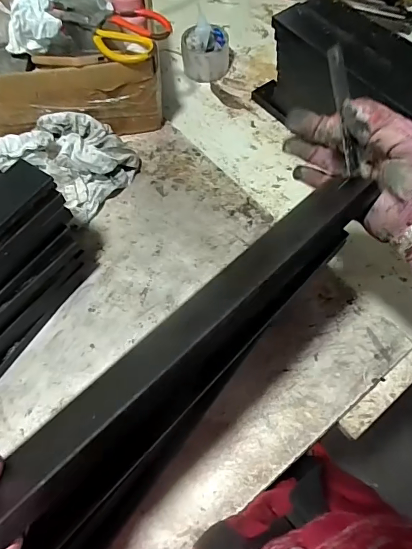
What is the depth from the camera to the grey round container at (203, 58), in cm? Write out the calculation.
Edge pixels: (211, 25), (211, 82)
Actual size parallel to the image plane ~ 10.3 cm
Size in pixels = 82 - 25 = 57 px
Focal length ~ 390 px
Distance = focal length * actual size / size in pixels = 390 * 10.3 / 57 = 70.5 cm
